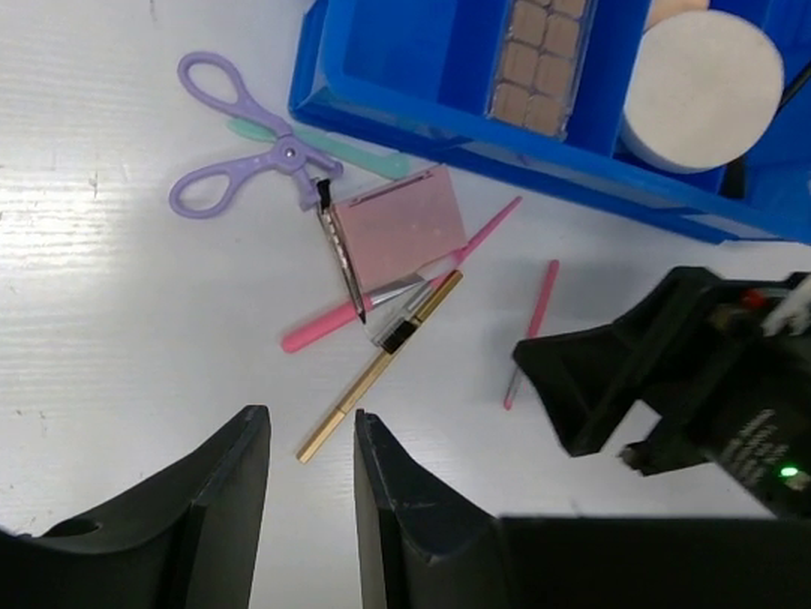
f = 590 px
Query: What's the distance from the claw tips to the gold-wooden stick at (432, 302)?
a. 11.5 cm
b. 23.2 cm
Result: b
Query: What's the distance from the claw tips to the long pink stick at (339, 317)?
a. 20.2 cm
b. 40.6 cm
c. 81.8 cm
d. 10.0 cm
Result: a
